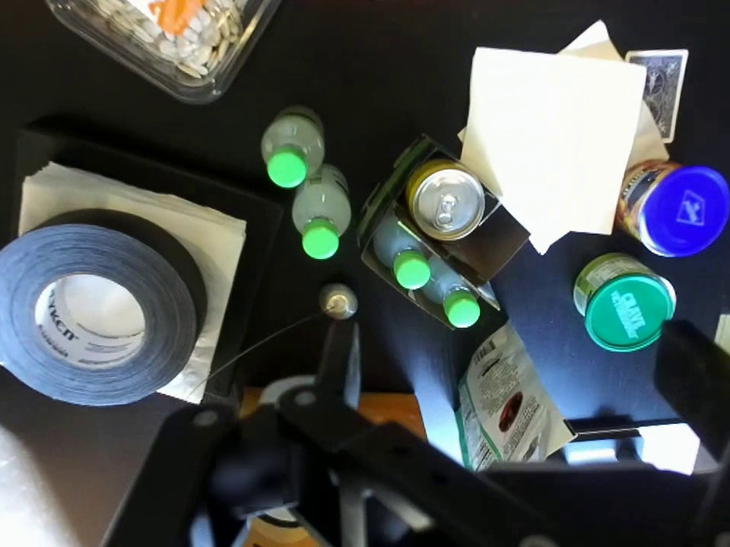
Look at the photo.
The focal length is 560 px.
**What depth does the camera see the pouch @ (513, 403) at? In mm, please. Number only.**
513

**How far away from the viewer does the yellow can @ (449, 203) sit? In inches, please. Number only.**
16

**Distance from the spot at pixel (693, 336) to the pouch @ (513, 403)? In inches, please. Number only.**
15

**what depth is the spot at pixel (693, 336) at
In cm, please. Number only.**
14

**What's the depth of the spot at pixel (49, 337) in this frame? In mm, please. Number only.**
461

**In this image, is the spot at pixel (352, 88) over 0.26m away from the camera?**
Yes.

